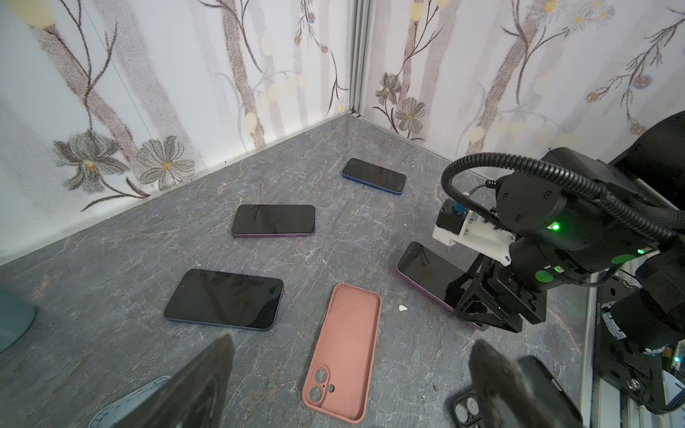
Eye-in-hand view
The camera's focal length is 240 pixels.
(1) If the image is rotated 180 degrees, which side of the blue-edged phone at <374, 176> does the purple phone at <258, 220> end up on: right or left? Answer in JSON.
Solution: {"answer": "right"}
(2) Would it be false to say the purple phone at <258, 220> is to the right of the blue-edged phone at <374, 176> from the camera's view? Answer in JSON.
Solution: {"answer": "yes"}
